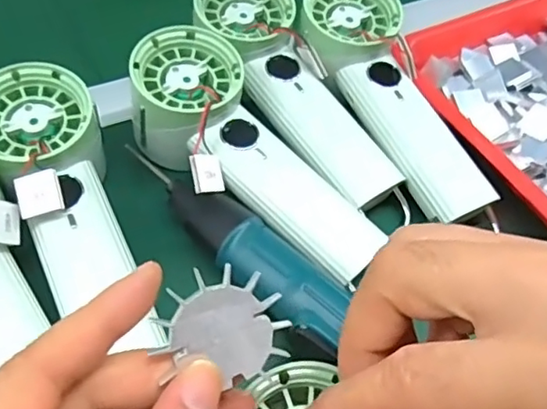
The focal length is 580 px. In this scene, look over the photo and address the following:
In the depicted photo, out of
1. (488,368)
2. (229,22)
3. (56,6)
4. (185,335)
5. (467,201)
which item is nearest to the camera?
(488,368)

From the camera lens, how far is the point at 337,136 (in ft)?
1.119

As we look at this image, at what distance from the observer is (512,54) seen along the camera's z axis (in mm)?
410

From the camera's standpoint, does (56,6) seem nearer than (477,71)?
No

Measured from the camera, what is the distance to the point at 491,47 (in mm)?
416

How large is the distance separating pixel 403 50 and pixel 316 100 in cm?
6.3

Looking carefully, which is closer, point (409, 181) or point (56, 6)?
point (409, 181)

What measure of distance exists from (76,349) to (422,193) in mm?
225

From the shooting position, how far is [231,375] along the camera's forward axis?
0.182m

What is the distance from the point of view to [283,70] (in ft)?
1.157

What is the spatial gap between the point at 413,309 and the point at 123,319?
0.089 meters

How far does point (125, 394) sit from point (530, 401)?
113 millimetres

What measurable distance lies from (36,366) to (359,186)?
0.213m

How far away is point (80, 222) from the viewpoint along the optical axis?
0.283 m

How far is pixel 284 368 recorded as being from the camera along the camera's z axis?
0.722 ft

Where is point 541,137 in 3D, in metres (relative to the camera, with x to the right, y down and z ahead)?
(0.165, -0.041, 0.359)

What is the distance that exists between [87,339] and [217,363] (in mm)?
41

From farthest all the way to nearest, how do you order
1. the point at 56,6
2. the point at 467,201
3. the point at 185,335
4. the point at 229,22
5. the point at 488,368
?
the point at 56,6, the point at 229,22, the point at 467,201, the point at 185,335, the point at 488,368

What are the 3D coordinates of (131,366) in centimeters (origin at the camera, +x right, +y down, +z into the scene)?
(-4.4, 5.0, 17.6)

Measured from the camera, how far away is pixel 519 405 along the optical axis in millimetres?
149

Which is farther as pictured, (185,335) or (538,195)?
(538,195)

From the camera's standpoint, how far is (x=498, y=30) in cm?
43.9

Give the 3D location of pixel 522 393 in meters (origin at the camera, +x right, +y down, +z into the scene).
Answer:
(0.063, 0.048, 0.147)
